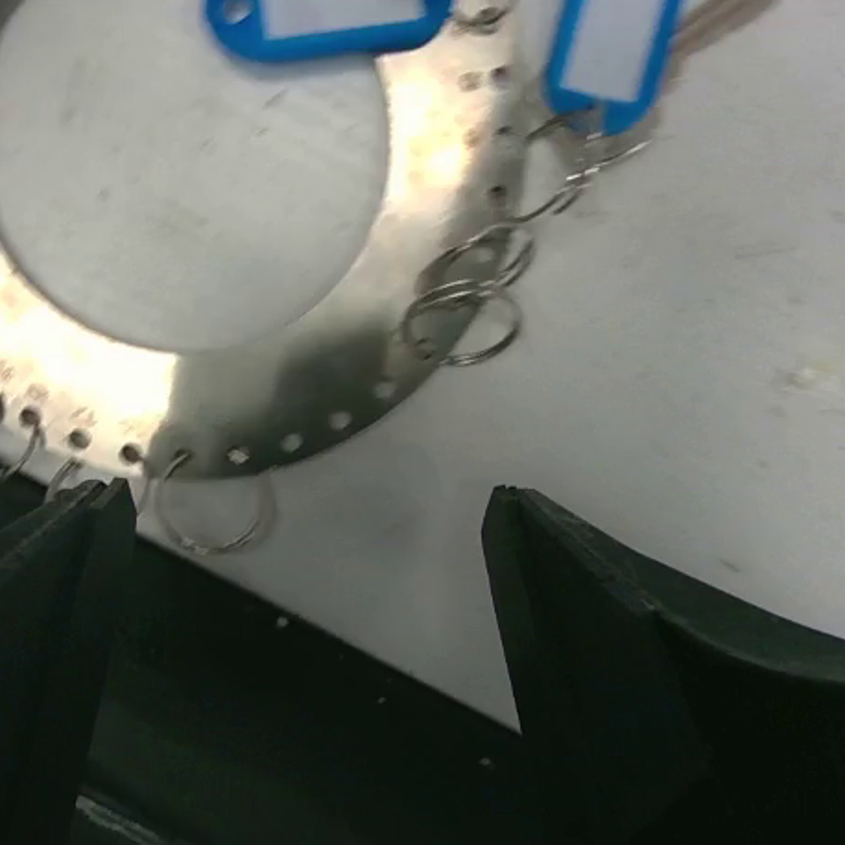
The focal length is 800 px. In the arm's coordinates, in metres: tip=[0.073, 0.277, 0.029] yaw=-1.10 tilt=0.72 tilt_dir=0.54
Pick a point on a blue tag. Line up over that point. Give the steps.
Blue tag: pixel (292, 10)
Going straight down, the gripper lands at: (315, 467)
Offset right in the picture: about -0.005 m
Offset up in the picture: about 0.094 m
Picture right, in the arm's axes = (cos(yaw), sin(yaw)) = (cos(-1.10), sin(-1.10)) = (0.454, -0.891)
Picture up, in the arm's axes = (-sin(yaw), cos(yaw)) = (0.891, 0.454)
Move = offset right * picture right + offset up * picture up = -0.005 * (0.454, -0.891) + 0.094 * (0.891, 0.454) = (0.081, 0.047) m
Target = tip + move = (0.073, 0.277) + (0.081, 0.047) = (0.154, 0.324) m
Distance to move = sqrt(0.081^2 + 0.047^2) = 0.094 m
Lined up before moving (within 0.02 m)? 0.094 >= 0.02, so no
